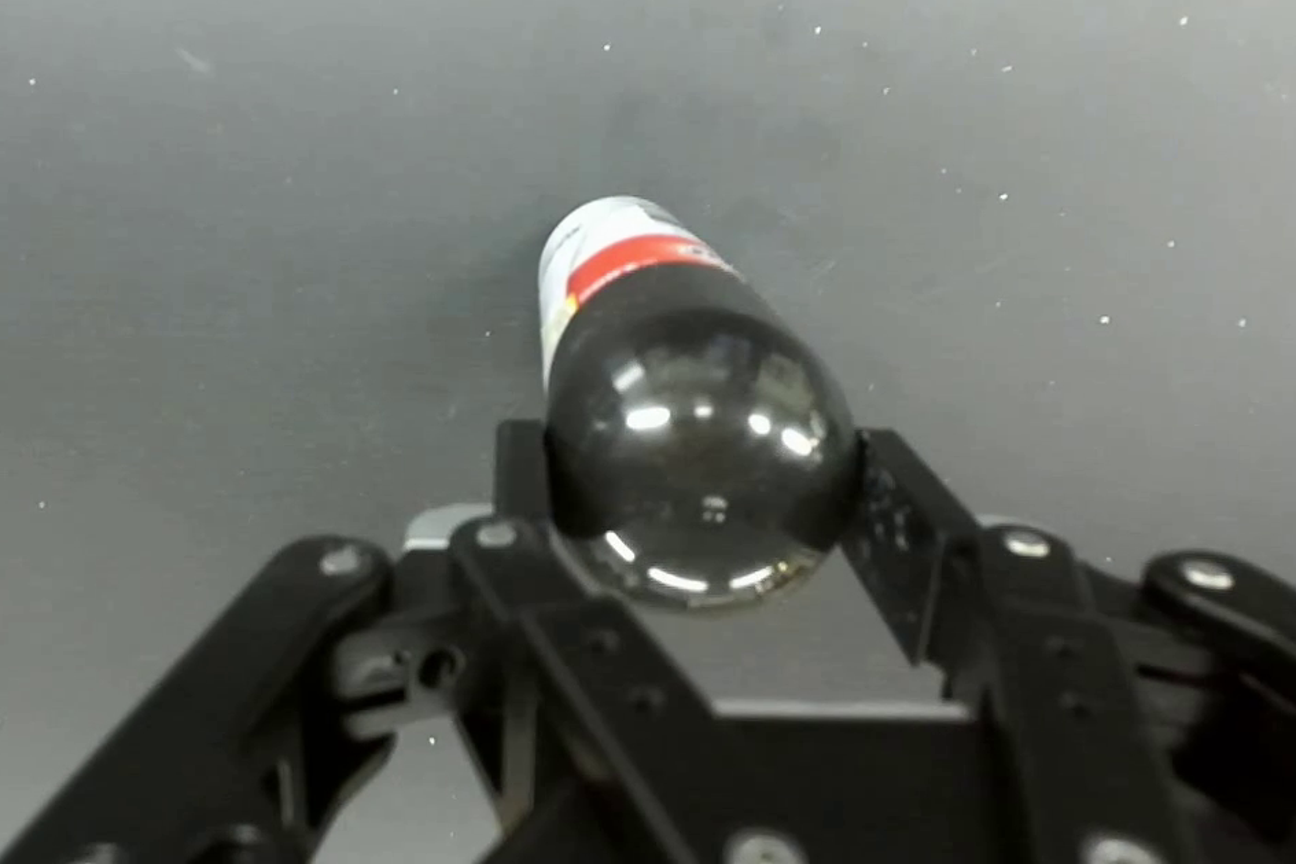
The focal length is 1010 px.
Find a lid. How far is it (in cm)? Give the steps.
Location: (702, 432)
Edges: (550, 446), (851, 423)
Span in pixels = √((851 − 550)² + (446 − 423)²) = 302 px
Actual span ≈ 4.7 cm
Depth = focal length × actual span ÷ span in pixels = 1010 × 4.7 ÷ 302 = 15.7 cm
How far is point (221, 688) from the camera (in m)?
0.094
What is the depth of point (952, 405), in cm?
34.8
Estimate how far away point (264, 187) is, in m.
0.329
